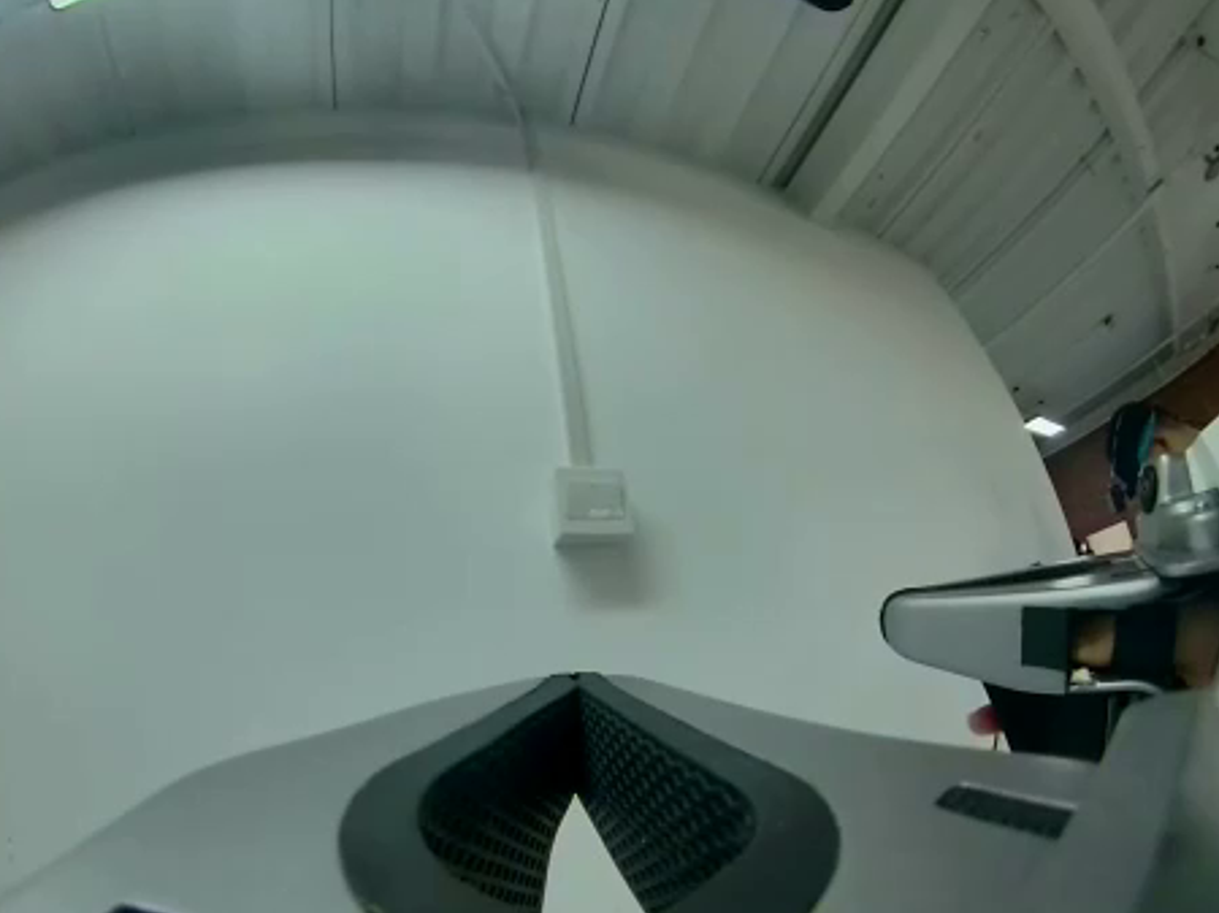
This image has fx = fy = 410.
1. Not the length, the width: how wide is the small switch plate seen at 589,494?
0.085 metres
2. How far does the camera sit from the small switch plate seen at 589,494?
0.463 metres
